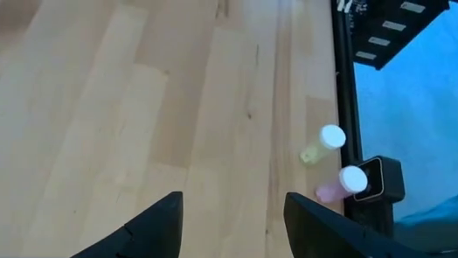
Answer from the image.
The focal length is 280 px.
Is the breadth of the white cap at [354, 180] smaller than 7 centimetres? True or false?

True.

